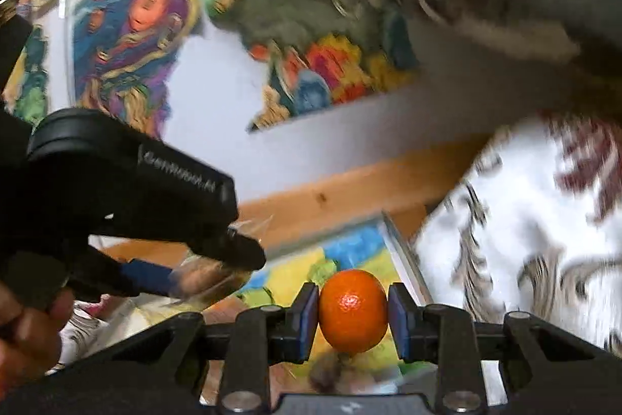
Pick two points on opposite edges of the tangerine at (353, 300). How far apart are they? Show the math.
True span ≈ 3.0 cm
Edge pixels: (353, 269), (353, 356)
Span in pixels = 356 − 269 = 87 px
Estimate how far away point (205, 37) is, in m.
0.47
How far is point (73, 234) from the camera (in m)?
0.13
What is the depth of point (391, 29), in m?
0.47
